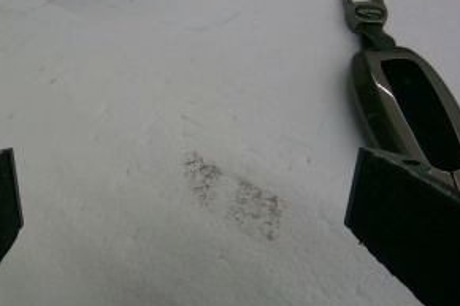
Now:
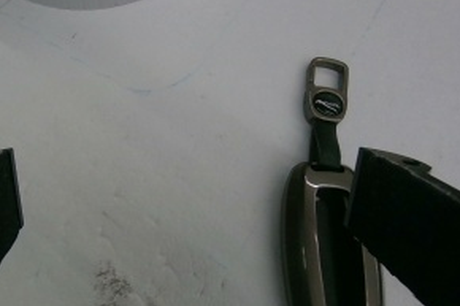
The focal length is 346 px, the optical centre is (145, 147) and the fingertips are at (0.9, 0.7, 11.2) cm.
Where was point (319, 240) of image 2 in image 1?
[395, 95]
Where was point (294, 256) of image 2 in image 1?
[376, 117]
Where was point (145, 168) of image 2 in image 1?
[213, 81]
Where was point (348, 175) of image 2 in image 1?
[406, 52]
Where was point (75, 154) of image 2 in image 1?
[147, 77]
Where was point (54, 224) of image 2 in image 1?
[138, 130]
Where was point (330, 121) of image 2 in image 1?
[376, 22]
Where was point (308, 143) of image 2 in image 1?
[358, 46]
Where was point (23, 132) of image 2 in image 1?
[97, 67]
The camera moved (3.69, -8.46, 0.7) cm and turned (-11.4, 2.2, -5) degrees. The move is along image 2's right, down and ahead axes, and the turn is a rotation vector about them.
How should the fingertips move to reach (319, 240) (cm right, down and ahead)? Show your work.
Same point in image 1: (395, 95)
Lens distortion: small
Corrected for the turn = (395, 95) rotated by (11.4, -2.2, 5) degrees = (392, 46)
Parallax in y = 46 - 240 = -194 px
Pixels from centre = 46 - 147 = -101 px
Depth = (focal length * move down - pixels from centre * move ahead) / parallax = (346 * (-8.46) - (-101) * 0.7) / (-194) = (-2927.16 - (-70.7)) / (-194) = -2856.46 / (-194) = 14.7 cm
Right of the camera = (x - centre x) * depth / focal length = (319 - 145) * 14.7 / 346 = 7.4 cm
Down from the camera = (y - centre y) * depth / focal length = (240 - 147) * 14.7 / 346 = 4.0 cm
From the fingertips = (right, down, depth) - fingertips = (7.4, 4.0, 14.7) - (0.9, 0.7, 11.2) = (6.5, 3.3, 3.5) cm
Is that point where the fingertips would close? no
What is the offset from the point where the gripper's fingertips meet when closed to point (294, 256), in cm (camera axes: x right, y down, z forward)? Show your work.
Same point in image 1: (376, 117)
Lens distortion: small
Corrected for the turn = (376, 117) rotated by (11.4, -2.2, 5) degrees = (369, 67)
Parallax in y = 67 - 256 = -189 px
Pixels from centre = 67 - 147 = -80 px
Depth = (focal length * move down - pixels from centre * move ahead) / parallax = (346 * (-8.46) - (-80) * 0.7) / (-189) = (-2927.16 - (-56)) / (-189) = -2871.16 / (-189) = 15.2 cm
Right of the camera = (x - centre x) * depth / focal length = (294 - 145) * 15.2 / 346 = 6.5 cm
Down from the camera = (y - centre y) * depth / focal length = (256 - 147) * 15.2 / 346 = 4.8 cm
From the fingertips = (right, down, depth) - fingertips = (6.5, 4.8, 15.2) - (0.9, 0.7, 11.2) = (5.6, 4.1, 4.0) cm
Is that point where the fingertips would close? no
